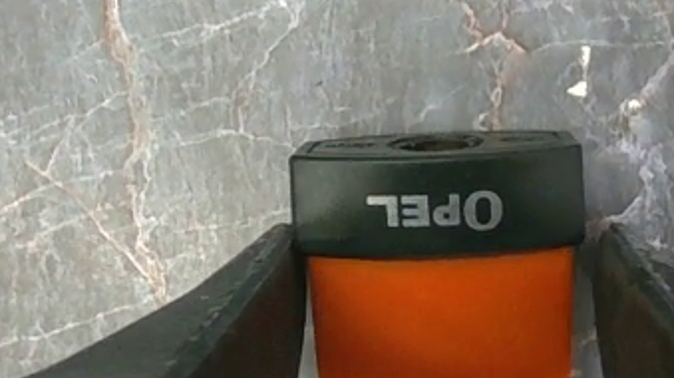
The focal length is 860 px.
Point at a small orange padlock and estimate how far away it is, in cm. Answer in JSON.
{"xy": [436, 213], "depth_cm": 12.9}
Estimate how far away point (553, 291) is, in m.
0.135
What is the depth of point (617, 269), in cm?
12.9
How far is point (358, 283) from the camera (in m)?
0.133
